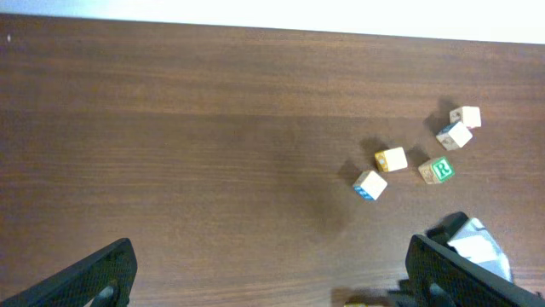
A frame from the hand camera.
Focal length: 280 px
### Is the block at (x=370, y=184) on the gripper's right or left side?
From what I can see, right.

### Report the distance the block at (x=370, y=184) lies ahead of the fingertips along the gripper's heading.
0.266 metres along the approach axis.

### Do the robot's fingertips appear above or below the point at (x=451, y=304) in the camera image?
In the camera image, the robot's fingertips are above the point at (x=451, y=304).

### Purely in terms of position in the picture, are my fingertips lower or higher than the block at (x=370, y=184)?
In the picture, the fingertips appear lower than the block at (x=370, y=184).

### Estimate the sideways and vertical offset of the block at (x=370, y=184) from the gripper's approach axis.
Move the gripper 0.139 metres right and 0.141 metres down.

